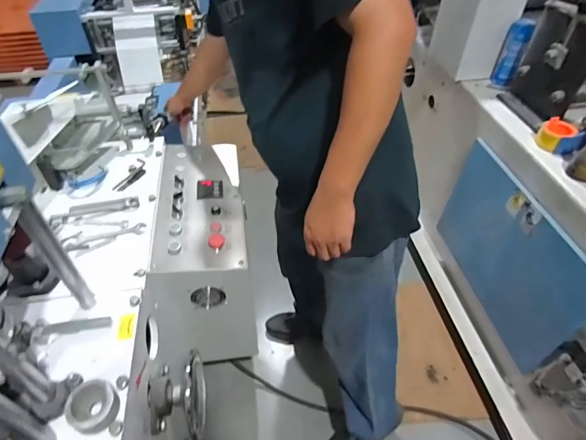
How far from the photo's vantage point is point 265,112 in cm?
71.1

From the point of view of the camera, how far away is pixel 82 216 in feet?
3.204

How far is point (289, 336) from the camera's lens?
147.9 centimetres

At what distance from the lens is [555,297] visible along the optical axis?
105.4 centimetres

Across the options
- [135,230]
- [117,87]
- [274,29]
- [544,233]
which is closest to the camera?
[274,29]

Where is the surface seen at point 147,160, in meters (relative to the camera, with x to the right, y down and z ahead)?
(-0.432, -0.175, 1.136)

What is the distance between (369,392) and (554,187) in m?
0.695

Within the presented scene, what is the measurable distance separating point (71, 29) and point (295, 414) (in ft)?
7.132

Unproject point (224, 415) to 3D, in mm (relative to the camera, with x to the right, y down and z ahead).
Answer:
(-232, 653, 1294)

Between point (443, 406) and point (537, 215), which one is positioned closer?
point (537, 215)

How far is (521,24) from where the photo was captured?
1.222 metres

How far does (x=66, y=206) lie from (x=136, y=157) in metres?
0.244

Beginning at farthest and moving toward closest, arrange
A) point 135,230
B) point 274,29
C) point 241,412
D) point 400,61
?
1. point 241,412
2. point 135,230
3. point 274,29
4. point 400,61

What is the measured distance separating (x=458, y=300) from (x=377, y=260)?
0.851 m

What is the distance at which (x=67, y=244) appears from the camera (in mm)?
914

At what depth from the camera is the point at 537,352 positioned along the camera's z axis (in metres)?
1.132

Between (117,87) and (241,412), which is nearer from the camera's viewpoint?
(241,412)

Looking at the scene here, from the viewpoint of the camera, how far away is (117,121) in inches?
44.62

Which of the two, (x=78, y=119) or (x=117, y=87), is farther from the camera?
(x=117, y=87)

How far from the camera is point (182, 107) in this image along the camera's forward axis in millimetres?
1234

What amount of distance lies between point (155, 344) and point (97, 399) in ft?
0.815

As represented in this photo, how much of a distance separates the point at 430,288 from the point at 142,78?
191.2 cm

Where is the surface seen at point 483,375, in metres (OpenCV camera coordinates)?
(0.621, 0.509, 1.315)
